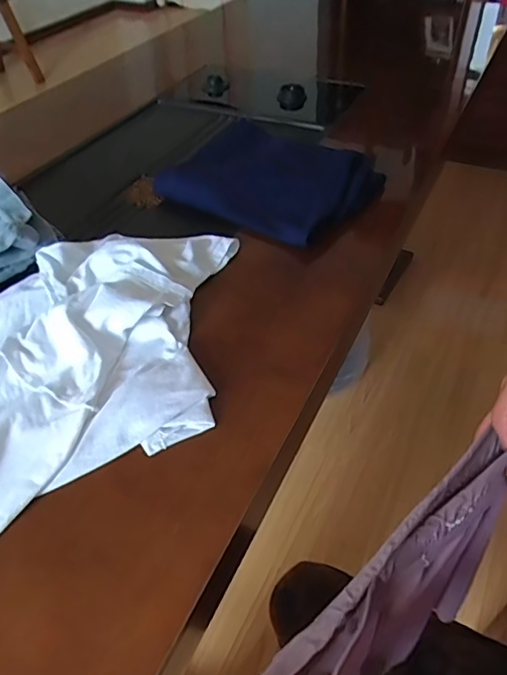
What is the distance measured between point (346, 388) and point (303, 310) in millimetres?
788

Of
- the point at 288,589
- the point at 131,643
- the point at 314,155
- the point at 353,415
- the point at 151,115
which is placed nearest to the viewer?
the point at 131,643

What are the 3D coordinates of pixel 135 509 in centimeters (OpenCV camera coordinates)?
(-9.0, 13.1, 40.0)

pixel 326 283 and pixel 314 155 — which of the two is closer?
pixel 326 283

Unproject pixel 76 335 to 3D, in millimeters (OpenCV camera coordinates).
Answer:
(-169, -2, 498)

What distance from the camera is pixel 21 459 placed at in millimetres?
425

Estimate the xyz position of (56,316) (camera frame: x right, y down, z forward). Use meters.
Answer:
(-0.192, -0.021, 0.510)

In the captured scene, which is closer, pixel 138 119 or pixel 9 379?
pixel 9 379

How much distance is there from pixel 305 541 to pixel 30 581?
0.79 metres

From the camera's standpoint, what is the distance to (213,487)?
42.0 centimetres

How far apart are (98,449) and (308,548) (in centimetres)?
75.4

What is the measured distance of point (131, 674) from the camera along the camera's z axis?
0.32 m

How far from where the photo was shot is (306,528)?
3.544 feet

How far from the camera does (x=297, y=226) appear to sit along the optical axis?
2.107 feet

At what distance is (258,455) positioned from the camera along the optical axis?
0.45 metres

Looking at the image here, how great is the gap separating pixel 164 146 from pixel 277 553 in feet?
2.72

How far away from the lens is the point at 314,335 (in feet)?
1.81

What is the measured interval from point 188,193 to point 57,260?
0.707 feet

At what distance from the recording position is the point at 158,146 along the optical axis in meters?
1.00

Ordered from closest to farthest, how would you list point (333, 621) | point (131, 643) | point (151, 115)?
1. point (333, 621)
2. point (131, 643)
3. point (151, 115)

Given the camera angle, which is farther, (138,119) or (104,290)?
(138,119)

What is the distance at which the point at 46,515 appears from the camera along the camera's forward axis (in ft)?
1.31

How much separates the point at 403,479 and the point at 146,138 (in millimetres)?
911
